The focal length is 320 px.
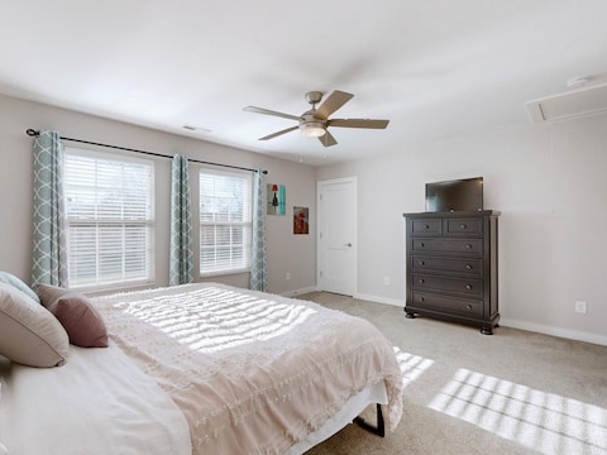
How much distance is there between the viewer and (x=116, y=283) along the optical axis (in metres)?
3.59

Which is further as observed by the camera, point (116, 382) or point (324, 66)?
point (324, 66)

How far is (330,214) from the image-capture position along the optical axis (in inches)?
237

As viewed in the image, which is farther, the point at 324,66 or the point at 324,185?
the point at 324,185

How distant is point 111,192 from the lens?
360 centimetres

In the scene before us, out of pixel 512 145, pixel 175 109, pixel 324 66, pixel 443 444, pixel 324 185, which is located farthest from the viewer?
pixel 324 185

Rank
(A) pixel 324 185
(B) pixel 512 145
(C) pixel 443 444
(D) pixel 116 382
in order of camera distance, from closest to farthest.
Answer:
(D) pixel 116 382 < (C) pixel 443 444 < (B) pixel 512 145 < (A) pixel 324 185

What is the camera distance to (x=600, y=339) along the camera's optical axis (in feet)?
11.6

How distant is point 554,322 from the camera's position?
3812 mm

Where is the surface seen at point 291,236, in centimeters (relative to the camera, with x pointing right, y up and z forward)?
(-23, -17, 572)

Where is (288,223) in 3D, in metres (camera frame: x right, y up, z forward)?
(-0.27, 0.08, 5.67)

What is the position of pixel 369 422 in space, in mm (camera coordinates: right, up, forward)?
(416, -1241, 2076)

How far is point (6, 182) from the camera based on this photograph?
2901 millimetres

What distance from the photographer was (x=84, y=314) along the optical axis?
4.89ft

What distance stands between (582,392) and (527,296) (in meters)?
1.65

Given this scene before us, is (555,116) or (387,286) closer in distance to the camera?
(555,116)

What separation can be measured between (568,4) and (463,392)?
2.57 metres

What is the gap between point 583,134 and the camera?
363 cm

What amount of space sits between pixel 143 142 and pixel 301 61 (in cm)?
240

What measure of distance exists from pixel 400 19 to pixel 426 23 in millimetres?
175

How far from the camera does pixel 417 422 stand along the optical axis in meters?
2.09

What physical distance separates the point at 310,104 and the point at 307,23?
3.63 ft

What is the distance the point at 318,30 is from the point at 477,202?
3.07 meters
